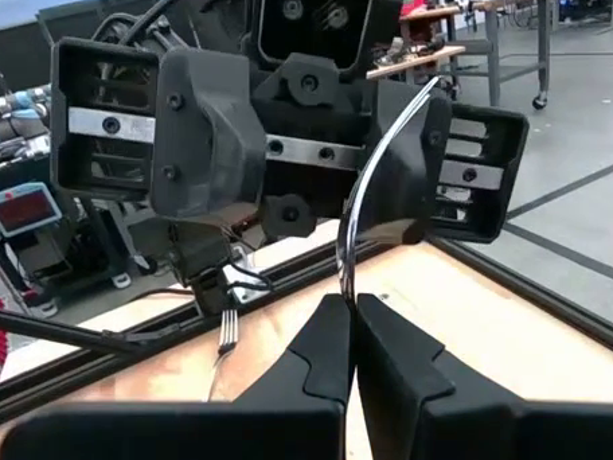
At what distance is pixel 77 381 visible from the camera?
615 millimetres

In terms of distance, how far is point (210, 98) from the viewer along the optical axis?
13.6cm

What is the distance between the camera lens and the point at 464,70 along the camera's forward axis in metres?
3.94

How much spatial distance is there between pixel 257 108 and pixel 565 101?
14.285 ft

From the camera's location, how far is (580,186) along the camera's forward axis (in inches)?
97.21

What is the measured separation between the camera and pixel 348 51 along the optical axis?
18.1 centimetres

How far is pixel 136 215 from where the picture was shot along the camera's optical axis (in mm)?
2682

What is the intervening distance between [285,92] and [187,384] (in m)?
0.51

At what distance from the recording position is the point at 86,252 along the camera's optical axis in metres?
2.66

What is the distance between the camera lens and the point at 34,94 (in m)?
2.42

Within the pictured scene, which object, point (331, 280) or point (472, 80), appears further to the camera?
point (472, 80)

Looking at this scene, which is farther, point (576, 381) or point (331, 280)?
point (331, 280)

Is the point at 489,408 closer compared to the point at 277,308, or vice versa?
the point at 489,408

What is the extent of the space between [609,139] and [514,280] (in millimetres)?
2968

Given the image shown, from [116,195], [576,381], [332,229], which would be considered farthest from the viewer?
[332,229]

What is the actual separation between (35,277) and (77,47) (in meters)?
2.82

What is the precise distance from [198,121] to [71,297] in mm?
2843

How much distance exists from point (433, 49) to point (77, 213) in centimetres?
267.5

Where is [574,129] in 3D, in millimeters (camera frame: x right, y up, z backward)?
(1965, 733, -3158)

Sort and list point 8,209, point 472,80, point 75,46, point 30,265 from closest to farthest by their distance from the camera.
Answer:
point 75,46 → point 8,209 → point 30,265 → point 472,80

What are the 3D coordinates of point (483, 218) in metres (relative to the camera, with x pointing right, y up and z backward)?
(0.078, 0.005, -0.192)

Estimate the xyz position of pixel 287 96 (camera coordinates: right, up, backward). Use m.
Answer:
(-0.007, 0.051, -0.167)

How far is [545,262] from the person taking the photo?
1.94 meters
